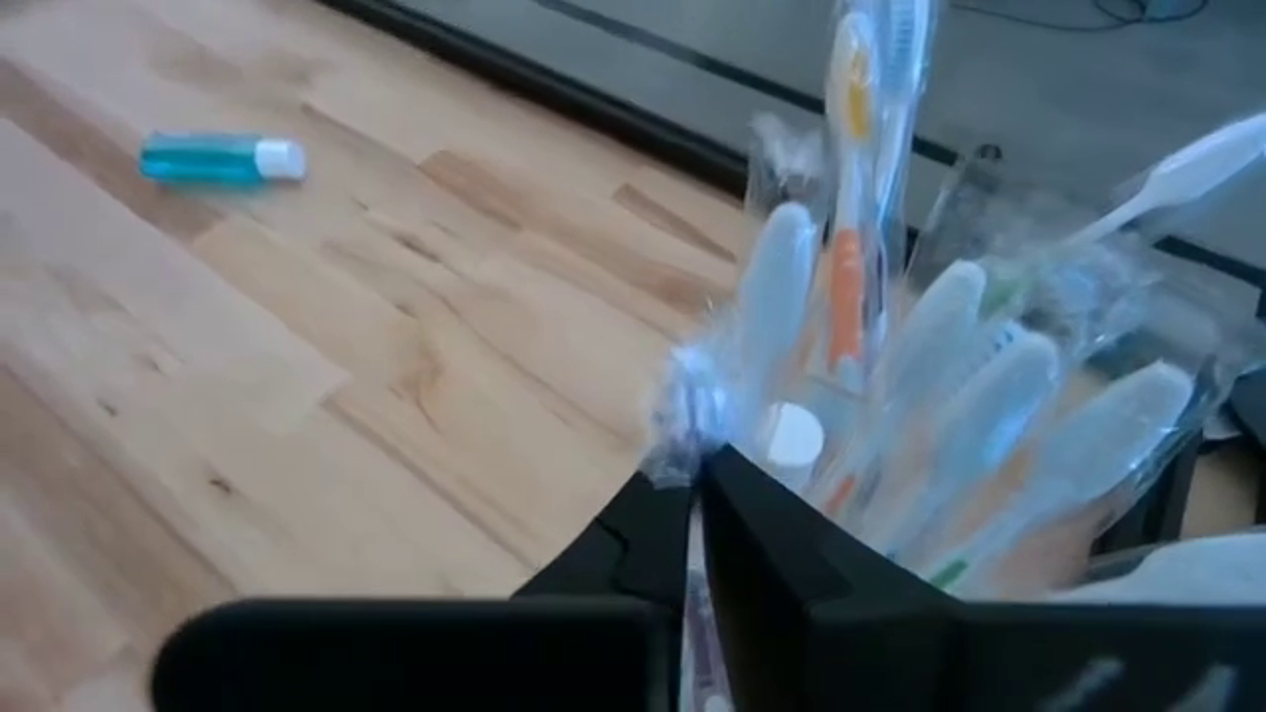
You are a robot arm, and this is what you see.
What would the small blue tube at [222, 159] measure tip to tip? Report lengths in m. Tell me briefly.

I'd put the small blue tube at [222, 159] at 0.095m.

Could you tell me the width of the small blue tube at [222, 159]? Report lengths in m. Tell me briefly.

It measures about 0.030m.

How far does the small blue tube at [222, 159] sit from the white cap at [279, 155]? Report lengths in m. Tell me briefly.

Around 0.034m, point to point.

